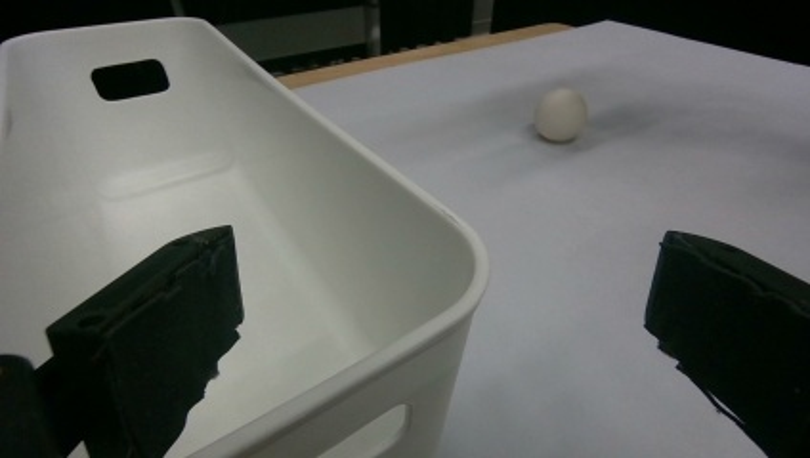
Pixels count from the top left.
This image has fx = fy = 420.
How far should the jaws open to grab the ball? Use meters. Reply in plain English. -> The ball is approximately 0.040 meters in width.
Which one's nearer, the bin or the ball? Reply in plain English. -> Checking the bin against the ball, the one with less depth is the bin.
